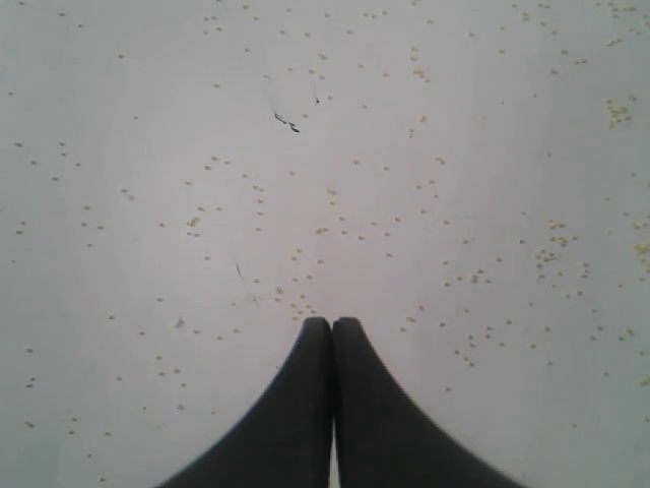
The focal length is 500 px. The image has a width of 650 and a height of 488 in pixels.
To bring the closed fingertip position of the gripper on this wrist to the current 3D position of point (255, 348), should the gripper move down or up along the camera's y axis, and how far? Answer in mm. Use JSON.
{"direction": "down", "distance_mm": 25}

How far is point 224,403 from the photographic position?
0.23 metres

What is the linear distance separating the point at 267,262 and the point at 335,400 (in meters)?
0.14

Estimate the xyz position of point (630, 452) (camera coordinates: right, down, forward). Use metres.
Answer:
(0.130, 0.098, 0.214)

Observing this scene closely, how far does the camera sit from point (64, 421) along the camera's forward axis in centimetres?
23.2

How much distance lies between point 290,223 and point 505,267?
0.10 meters

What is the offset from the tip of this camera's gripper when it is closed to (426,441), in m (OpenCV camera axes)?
(0.012, -0.002, -0.051)

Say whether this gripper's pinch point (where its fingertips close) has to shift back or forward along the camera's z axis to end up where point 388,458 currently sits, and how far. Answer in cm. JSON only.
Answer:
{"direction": "back", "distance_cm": 5.5}

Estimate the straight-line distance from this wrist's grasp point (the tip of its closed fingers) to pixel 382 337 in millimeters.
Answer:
106

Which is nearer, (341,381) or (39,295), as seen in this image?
(341,381)

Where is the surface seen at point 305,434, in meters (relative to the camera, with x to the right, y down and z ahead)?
(-0.003, 0.030, 0.071)

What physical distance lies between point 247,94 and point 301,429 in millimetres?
180

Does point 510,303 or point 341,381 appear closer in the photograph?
point 341,381

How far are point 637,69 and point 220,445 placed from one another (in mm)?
228

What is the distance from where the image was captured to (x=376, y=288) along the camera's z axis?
222 millimetres

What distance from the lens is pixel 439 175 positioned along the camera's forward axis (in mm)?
220

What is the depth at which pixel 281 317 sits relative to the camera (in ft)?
0.74

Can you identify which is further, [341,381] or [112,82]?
[112,82]

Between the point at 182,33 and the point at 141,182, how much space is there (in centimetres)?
7.1

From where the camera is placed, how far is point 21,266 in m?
0.23

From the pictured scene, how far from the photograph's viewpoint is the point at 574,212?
216mm

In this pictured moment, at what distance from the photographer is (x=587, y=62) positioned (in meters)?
0.22

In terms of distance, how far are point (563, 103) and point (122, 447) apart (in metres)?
0.25

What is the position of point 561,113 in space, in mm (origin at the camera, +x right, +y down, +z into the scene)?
(102, -46, 217)

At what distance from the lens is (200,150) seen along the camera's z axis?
22.8 centimetres
